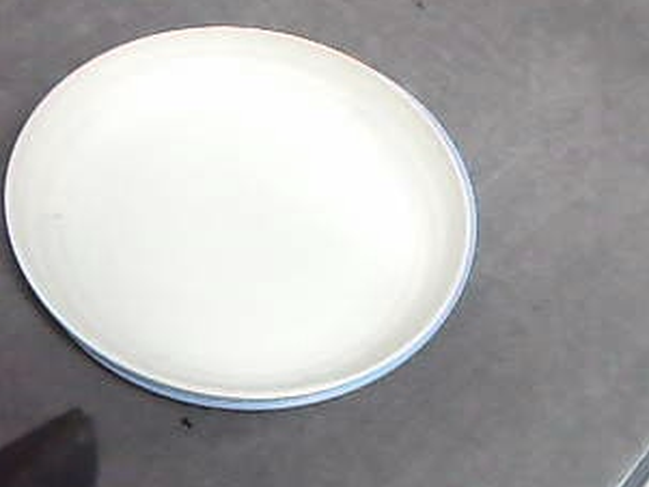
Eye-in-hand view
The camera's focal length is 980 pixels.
width (the white plate at pixel <238, 207>): 213 millimetres
the blue plate at pixel <277, 401> width across: 213 millimetres
